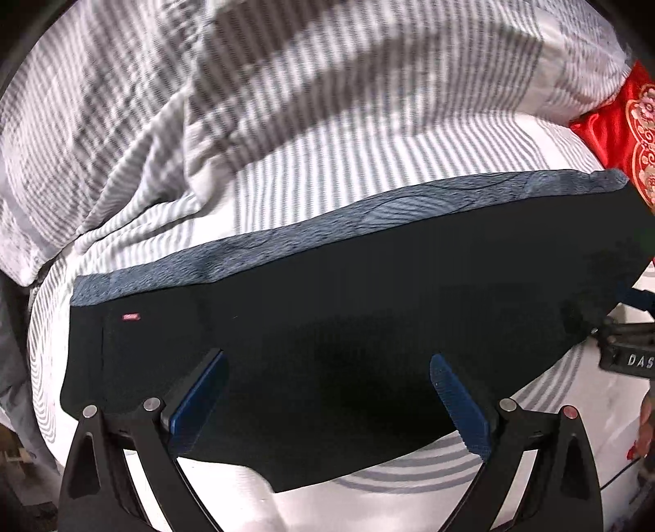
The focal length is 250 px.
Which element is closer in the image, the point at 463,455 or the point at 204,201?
the point at 463,455

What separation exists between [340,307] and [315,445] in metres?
0.105

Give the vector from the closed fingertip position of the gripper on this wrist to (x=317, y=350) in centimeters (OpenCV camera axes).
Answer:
(-0.9, 1.7, 4.7)

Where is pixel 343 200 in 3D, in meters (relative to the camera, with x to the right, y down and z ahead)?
(0.013, -0.072, 0.225)

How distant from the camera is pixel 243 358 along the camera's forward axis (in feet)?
0.602

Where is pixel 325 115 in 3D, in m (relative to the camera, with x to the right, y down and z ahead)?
(-0.005, -0.172, 0.225)

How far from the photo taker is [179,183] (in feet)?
0.805

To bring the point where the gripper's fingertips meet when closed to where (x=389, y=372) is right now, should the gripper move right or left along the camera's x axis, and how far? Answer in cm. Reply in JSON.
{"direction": "right", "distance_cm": 4.2}

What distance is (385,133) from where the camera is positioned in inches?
9.31

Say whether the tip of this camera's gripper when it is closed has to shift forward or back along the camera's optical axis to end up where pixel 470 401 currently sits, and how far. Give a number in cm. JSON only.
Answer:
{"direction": "back", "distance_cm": 6.1}

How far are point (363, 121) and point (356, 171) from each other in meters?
0.063

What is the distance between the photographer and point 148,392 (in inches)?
6.93

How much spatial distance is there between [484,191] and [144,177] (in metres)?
0.349

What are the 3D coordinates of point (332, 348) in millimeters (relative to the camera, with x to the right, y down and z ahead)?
(2, 49, 176)

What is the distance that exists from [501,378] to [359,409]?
0.353 ft

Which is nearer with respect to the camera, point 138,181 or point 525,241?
point 525,241

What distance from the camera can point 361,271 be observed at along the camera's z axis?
18.7cm

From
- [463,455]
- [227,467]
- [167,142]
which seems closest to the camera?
[463,455]

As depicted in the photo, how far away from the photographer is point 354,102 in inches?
8.39

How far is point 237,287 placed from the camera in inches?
7.94

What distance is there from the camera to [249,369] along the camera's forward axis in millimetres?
180

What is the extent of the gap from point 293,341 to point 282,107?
213 mm

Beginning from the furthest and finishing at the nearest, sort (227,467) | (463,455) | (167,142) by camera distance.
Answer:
(167,142) > (227,467) > (463,455)

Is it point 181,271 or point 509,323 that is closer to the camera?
point 509,323

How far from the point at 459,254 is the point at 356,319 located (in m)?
0.093

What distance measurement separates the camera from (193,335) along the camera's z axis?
0.193 metres

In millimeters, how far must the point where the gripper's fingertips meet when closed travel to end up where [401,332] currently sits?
64
